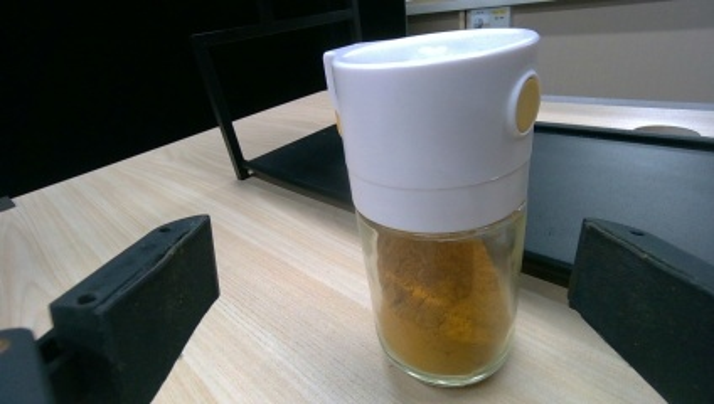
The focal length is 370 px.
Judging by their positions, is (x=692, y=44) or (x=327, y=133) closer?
(x=327, y=133)

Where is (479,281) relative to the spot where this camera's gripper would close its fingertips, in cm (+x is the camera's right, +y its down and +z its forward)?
(3.1, 1.7, 0.7)

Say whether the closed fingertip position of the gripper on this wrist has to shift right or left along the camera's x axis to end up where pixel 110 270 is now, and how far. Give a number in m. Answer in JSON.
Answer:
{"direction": "left", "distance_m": 0.052}

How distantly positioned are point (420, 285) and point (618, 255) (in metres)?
0.06

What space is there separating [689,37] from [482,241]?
1.59 metres

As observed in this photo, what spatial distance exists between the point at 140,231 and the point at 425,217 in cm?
28.2

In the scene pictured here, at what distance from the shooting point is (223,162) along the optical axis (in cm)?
42.5

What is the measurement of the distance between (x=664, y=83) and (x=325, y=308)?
1.60m

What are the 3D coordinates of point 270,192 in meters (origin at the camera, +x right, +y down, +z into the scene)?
(-0.078, -0.010, 0.336)

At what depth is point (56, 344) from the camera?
0.181 ft

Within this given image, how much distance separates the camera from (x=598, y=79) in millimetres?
1393

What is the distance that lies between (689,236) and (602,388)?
11.8 centimetres

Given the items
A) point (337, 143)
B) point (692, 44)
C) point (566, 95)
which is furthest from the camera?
point (566, 95)

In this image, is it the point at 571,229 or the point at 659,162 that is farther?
the point at 659,162

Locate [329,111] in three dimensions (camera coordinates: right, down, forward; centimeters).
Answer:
(-4.0, -13.9, 55.3)

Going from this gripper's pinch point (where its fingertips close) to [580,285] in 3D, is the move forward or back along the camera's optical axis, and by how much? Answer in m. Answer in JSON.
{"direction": "back", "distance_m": 0.021}

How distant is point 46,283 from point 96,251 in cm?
3.8

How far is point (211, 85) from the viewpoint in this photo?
1.059 ft

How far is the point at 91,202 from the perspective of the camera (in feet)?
1.22

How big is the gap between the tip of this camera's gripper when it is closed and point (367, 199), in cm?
1.1

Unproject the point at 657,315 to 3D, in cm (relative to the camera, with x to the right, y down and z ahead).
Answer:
(5.9, 2.2, 7.1)

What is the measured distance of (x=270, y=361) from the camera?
174mm

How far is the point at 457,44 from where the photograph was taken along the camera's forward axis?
0.10 metres

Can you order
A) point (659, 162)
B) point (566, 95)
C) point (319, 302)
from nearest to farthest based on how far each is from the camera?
1. point (319, 302)
2. point (659, 162)
3. point (566, 95)

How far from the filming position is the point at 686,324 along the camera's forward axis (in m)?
0.07

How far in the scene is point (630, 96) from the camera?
1.35m

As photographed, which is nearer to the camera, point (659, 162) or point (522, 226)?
point (522, 226)
